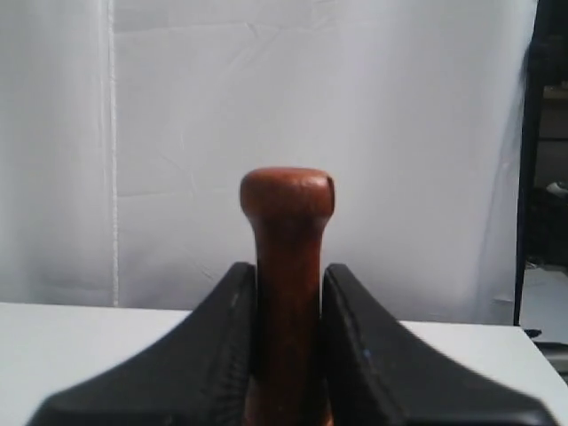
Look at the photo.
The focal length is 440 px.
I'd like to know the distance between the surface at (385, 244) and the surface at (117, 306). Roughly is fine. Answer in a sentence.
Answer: I get 445 mm.
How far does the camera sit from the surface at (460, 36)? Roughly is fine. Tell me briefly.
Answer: Close to 586 mm.
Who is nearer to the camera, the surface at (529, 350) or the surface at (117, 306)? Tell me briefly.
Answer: Looks like the surface at (529, 350).
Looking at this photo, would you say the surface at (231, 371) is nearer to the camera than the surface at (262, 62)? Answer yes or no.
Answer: yes
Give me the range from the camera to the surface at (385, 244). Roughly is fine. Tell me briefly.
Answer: 662 mm from the camera.
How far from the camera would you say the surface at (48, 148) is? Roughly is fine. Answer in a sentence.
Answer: I'd estimate 649 mm.
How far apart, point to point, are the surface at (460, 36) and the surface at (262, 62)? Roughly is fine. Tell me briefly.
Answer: ~267 mm
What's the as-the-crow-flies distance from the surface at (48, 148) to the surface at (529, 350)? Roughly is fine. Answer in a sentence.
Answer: The distance is about 704 mm.
